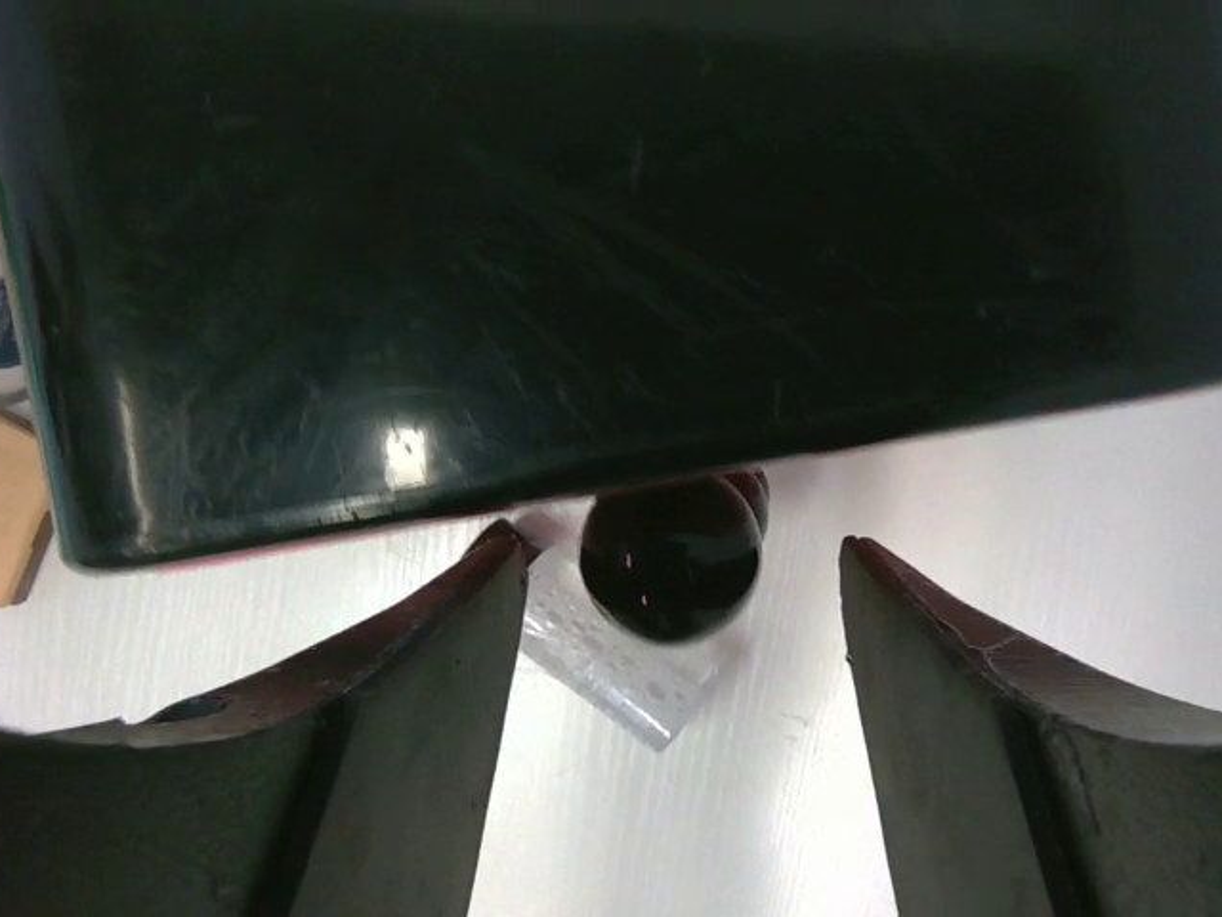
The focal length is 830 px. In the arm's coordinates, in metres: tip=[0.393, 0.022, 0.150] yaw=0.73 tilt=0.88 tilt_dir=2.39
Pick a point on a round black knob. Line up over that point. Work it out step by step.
Round black knob: pixel (663, 575)
Spot straight below the gripper: (676, 554)
Offset right in the image: about -0.001 m
Offset up in the image: about -0.001 m
Image right, in the arm's axes = (cos(yaw), sin(yaw)) = (cos(0.73), sin(0.73)) = (0.745, 0.667)
Image up, in the arm's axes = (-sin(yaw), cos(yaw)) = (-0.667, 0.745)
Move = offset right * image right + offset up * image up = -0.001 * (0.745, 0.667) + (-0.001) * (-0.667, 0.745) = (0.000, -0.001) m
Target = tip + move = (0.393, 0.022) + (0.000, -0.001) = (0.393, 0.021) m
Distance to move = sqrt(0.000^2 + (-0.001)^2) = 0.001 m
Lined up to begin with (within 0.02 m)? 0.001 < 0.02, so yes
